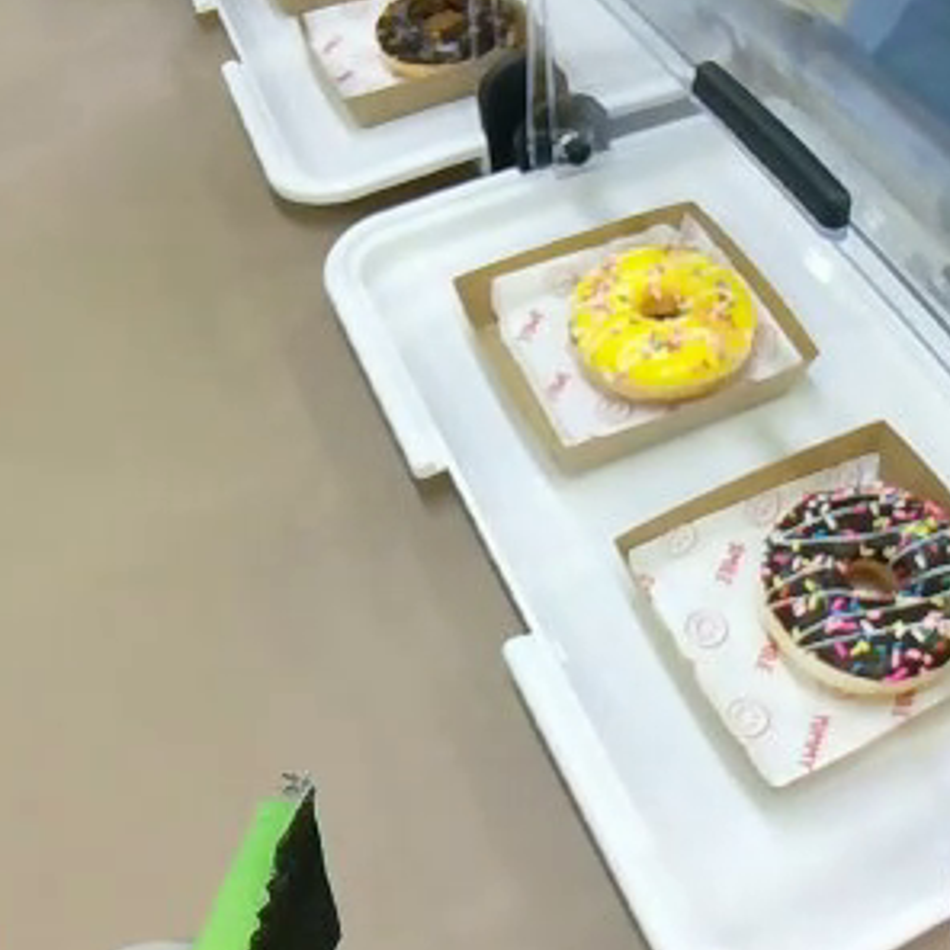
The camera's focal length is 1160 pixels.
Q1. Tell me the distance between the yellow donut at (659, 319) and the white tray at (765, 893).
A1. 28.1 cm

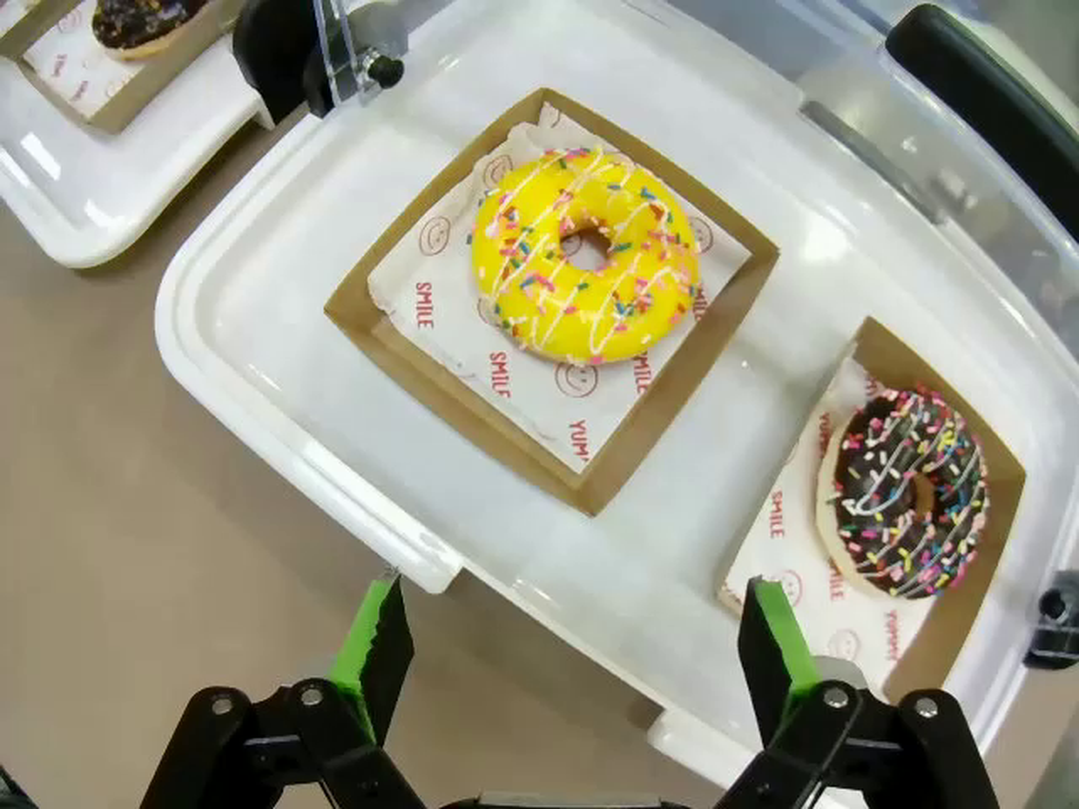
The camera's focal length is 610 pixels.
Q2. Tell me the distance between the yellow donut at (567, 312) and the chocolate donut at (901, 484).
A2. 15.2 cm

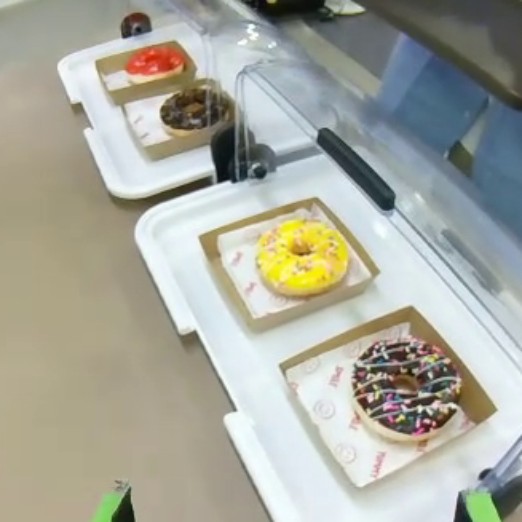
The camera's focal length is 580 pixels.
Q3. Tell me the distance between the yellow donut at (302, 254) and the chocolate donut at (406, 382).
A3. 17.6 cm

